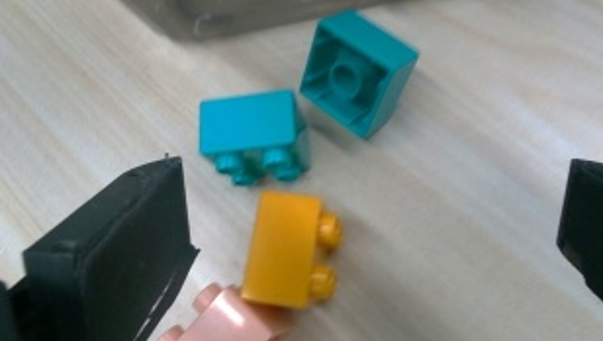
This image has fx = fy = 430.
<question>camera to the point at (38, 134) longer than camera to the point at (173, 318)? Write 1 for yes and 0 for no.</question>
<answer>1</answer>
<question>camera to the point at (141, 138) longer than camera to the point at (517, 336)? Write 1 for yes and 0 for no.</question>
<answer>1</answer>
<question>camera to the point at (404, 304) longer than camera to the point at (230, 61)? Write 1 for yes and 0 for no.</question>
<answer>0</answer>
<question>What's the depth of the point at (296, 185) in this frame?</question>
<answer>163 mm</answer>
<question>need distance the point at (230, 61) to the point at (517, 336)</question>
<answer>150 mm</answer>
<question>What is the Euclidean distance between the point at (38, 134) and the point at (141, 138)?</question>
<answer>49 mm</answer>
